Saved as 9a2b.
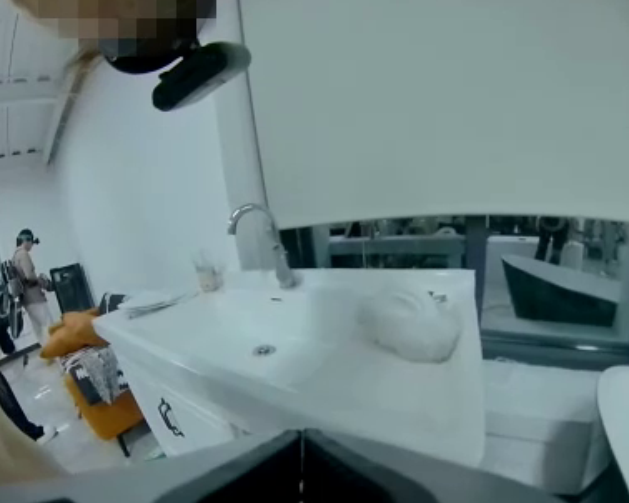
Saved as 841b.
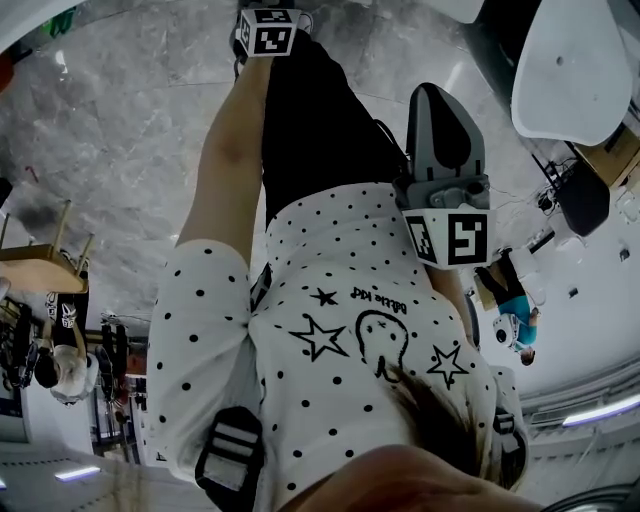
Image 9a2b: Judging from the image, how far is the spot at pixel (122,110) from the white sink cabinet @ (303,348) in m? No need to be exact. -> 1.68
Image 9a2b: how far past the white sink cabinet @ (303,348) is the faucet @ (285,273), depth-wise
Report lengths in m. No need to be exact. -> 0.18
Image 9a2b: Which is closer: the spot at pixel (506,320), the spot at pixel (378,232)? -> spot at pixel (506,320)
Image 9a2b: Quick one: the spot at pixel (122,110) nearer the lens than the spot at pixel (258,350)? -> no
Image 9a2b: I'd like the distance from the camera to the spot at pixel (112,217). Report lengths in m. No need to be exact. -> 1.49
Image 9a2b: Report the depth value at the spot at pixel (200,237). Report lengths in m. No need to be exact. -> 1.02
